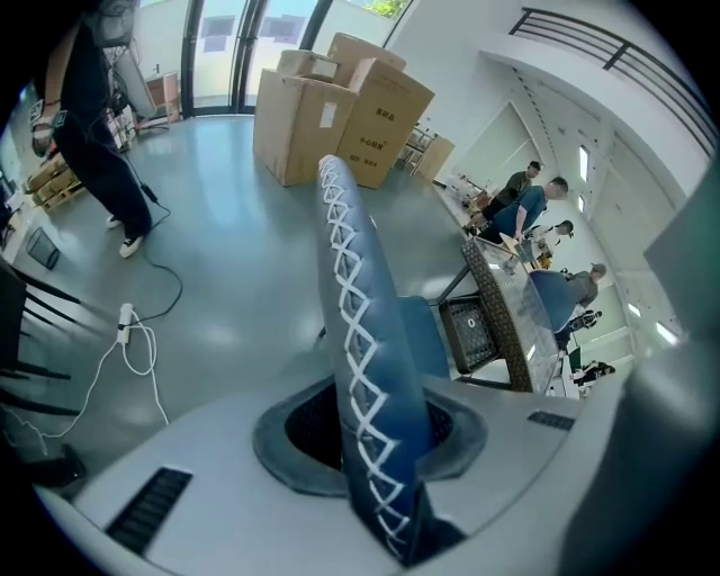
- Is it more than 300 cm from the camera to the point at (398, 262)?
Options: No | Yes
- No
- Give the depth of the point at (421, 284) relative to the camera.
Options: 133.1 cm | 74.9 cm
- 133.1 cm
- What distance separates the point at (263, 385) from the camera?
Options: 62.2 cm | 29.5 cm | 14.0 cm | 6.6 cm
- 62.2 cm
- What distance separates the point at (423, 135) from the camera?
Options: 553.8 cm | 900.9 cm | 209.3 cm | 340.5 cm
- 209.3 cm
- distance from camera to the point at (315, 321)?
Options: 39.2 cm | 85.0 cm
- 85.0 cm
